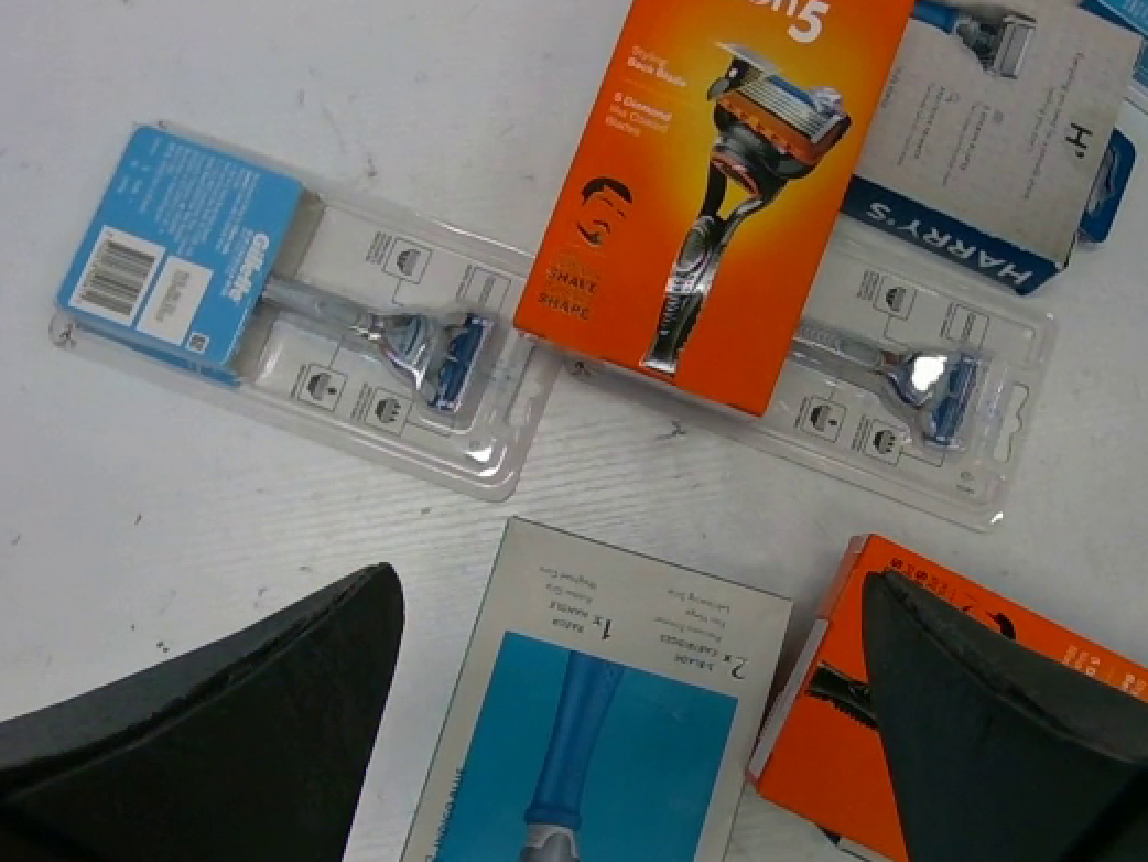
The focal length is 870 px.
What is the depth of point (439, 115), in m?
0.369
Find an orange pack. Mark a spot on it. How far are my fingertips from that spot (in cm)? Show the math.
Where the fingertips would meet: pixel (633, 583), depth ≈ 14.9 cm
Orange pack: pixel (752, 56), depth ≈ 32.2 cm
Forward = object depth − fingertip depth = 32.2 − 14.9 = 17.3 cm
Right of the fingertips ≈ 3.8 cm
Down from the fingertips ≈ -17.7 cm
Straight-line distance = √(forward² + right² + down²) = √(17.3² + 3.8² + (-17.7)²) = 25.0 cm
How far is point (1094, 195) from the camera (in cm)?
37.9
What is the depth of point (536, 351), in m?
0.358
